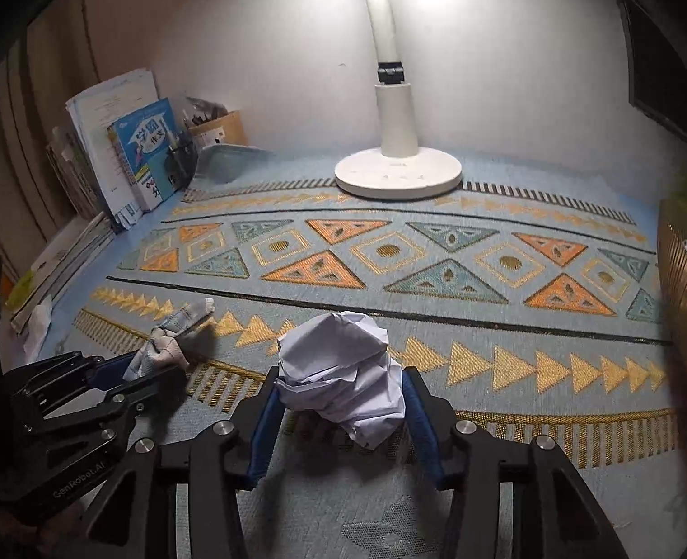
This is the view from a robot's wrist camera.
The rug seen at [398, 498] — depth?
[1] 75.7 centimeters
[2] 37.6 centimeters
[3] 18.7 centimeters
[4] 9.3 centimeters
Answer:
4
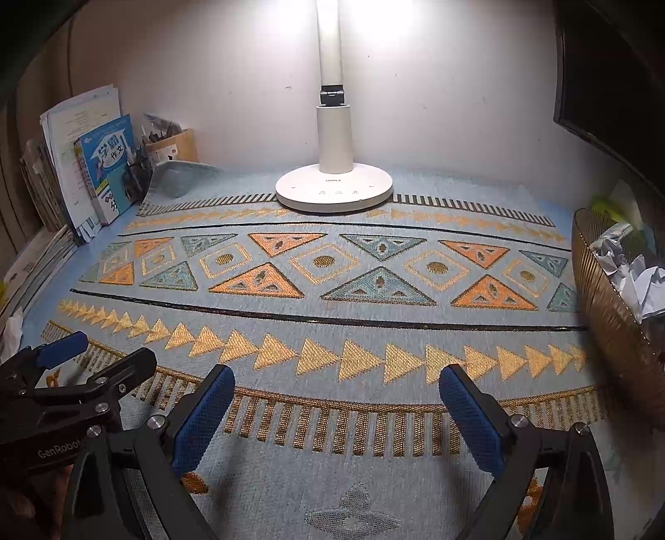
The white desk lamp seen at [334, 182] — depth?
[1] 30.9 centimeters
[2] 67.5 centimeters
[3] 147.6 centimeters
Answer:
1
